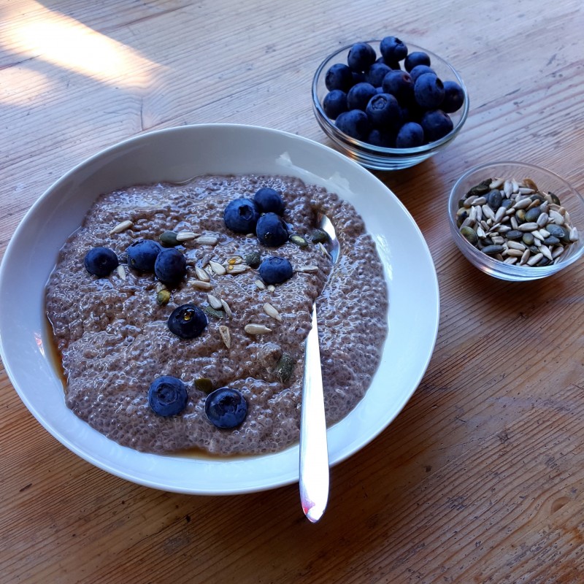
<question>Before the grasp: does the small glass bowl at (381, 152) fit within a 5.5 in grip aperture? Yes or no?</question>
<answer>yes</answer>
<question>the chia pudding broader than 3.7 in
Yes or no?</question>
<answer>yes</answer>
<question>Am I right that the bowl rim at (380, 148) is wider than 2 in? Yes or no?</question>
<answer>yes</answer>
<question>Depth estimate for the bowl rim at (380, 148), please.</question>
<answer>17.9 in</answer>
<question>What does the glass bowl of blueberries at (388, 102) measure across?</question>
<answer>3.5 in</answer>
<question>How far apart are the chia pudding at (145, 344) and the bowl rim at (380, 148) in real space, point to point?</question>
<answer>6.7 in</answer>
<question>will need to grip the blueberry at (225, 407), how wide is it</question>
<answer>0.7 in</answer>
